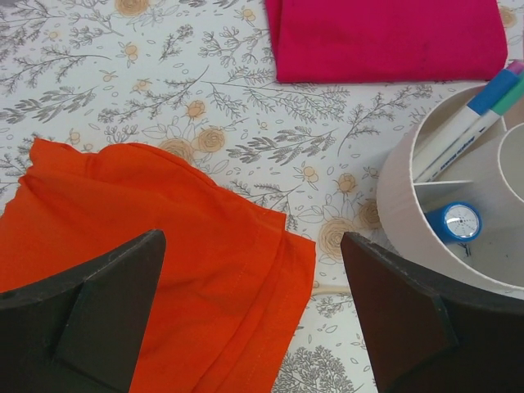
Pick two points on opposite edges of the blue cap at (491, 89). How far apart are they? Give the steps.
Actual size ≈ 1.3 cm
Edge pixels: (486, 84), (500, 98)
Apparent size = √((500 − 486)² + (98 − 84)²) = 20 px
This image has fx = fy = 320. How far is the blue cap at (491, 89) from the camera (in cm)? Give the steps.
Distance from the camera = focal length × actual size / apparent size = 320 × 1.3 / 20 = 20.8 cm
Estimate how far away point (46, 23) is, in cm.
36.6
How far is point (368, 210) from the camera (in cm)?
30.9
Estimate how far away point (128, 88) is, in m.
0.34
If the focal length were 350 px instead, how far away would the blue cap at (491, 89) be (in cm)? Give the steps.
Distance from the camera = focal length × actual size / apparent size = 350 × 1.3 / 20 = 22.8 cm
